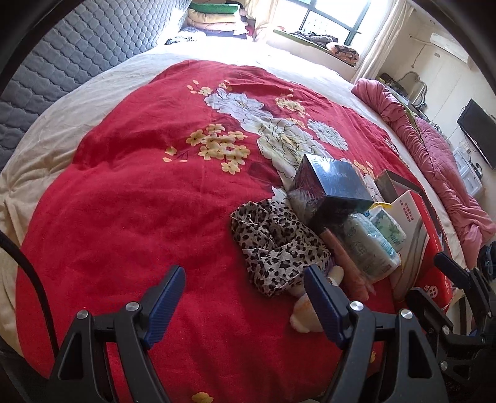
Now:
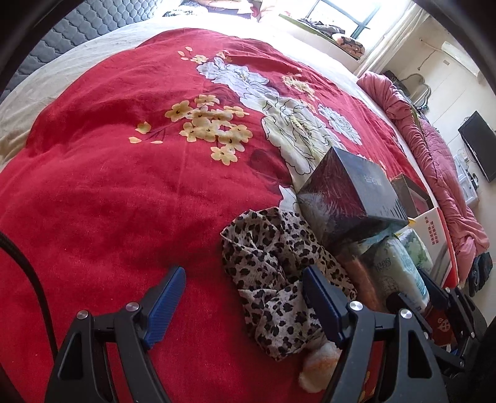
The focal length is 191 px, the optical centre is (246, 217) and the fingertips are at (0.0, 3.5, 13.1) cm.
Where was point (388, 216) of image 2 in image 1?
[351, 197]
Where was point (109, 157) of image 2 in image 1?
[151, 170]
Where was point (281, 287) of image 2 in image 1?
[272, 249]
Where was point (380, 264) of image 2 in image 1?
[348, 233]
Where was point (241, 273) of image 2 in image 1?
[243, 238]
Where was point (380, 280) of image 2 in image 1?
[352, 246]
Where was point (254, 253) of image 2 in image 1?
[251, 225]
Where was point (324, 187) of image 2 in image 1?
[302, 183]
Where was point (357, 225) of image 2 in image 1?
[325, 205]
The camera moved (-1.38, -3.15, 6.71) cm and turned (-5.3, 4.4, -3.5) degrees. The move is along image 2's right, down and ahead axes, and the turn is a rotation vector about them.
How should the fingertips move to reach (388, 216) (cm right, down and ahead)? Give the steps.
In image 1: (351, 197)
Lens distortion: too large to triangulate
Depth by eye ≈ 11.6 cm
Right of the camera ≈ 10.9 cm
Down from the camera ≈ 0.0 cm
Offset = (right, down, depth) - fingertips = (10.9, 0.0, 11.6) - (0.0, 3.5, 13.1) = (10.9, -3.5, -1.5) cm
If I closed now, would that point be between the fingertips? no
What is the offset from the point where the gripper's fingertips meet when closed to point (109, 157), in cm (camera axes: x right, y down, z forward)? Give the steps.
In image 1: (151, 170)
Lens distortion: too large to triangulate
Depth by eye ≈ 11.3 cm
Right of the camera ≈ -10.5 cm
Down from the camera ≈ -4.6 cm
Offset = (right, down, depth) - fingertips = (-10.5, -4.6, 11.3) - (0.0, 3.5, 13.1) = (-10.5, -8.1, -1.8) cm
If I closed now, would that point be between the fingertips? no
